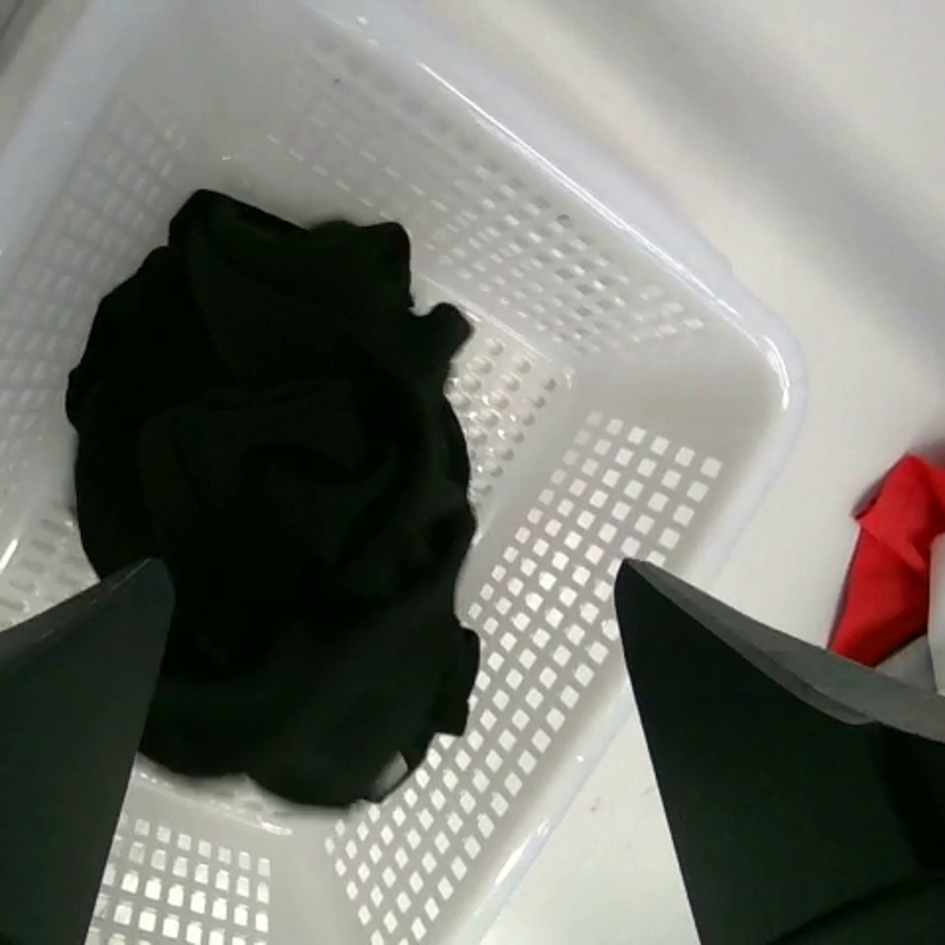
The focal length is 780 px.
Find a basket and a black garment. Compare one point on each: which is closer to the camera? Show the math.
Basket: at (625, 392), depth ≈ 33.4 cm
Black garment: at (270, 447), depth ≈ 26.2 cm
Depths: 26.2 < 33.4
Closer: black garment
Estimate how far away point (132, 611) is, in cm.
12.9
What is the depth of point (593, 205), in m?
0.246
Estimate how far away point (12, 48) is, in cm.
28.1
